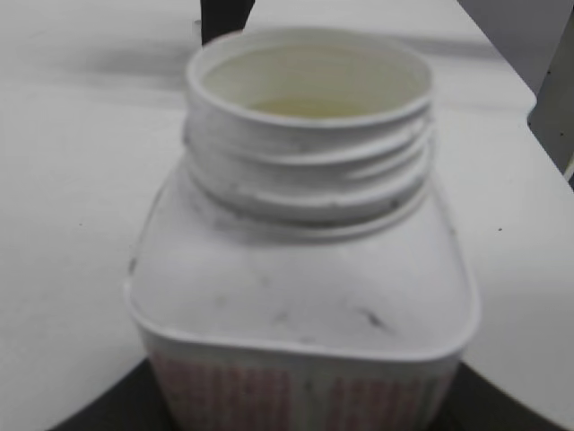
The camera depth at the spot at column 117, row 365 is 129 mm.
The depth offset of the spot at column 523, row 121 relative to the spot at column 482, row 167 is 58 mm.
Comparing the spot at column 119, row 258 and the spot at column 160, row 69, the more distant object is the spot at column 160, row 69.
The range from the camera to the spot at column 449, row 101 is 313 mm.
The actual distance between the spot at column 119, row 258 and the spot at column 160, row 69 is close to 144 mm.
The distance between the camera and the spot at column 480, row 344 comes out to 163 mm.
